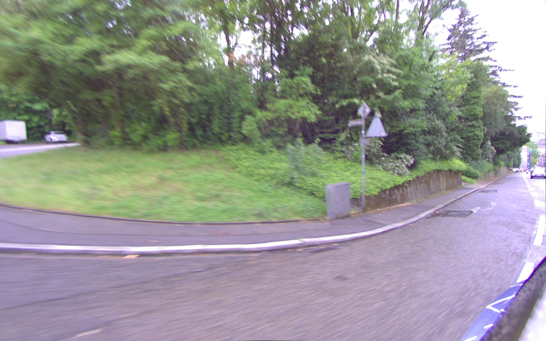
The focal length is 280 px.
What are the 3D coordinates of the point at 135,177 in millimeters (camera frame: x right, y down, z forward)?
(-4142, 315, 8747)

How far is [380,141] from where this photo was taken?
41.2ft

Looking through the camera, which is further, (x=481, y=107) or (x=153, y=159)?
(x=481, y=107)

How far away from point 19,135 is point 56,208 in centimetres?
3837

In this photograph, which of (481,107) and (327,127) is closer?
(327,127)

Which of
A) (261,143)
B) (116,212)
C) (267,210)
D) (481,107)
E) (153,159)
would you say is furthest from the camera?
(481,107)

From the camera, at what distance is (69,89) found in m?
11.6

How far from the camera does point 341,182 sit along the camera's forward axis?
28.6 ft

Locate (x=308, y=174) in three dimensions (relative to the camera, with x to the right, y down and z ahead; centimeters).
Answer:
(139, 27, 1011)

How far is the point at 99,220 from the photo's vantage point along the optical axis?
6.27 metres

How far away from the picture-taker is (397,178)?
12.0m

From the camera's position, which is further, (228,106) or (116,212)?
(228,106)

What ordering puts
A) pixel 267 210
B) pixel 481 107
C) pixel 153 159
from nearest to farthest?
pixel 267 210 < pixel 153 159 < pixel 481 107

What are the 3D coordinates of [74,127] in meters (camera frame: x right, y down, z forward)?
(-8.67, -1.70, 12.59)

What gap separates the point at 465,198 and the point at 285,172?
1135 cm

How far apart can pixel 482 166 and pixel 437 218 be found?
3459 cm

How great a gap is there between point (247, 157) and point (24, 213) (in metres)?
6.57

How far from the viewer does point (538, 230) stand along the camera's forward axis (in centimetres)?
704

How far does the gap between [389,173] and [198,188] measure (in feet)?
27.4

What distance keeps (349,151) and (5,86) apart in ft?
47.6

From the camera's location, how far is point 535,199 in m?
13.5

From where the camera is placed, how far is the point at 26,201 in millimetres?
6833

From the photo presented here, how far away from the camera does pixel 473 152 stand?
33703 millimetres
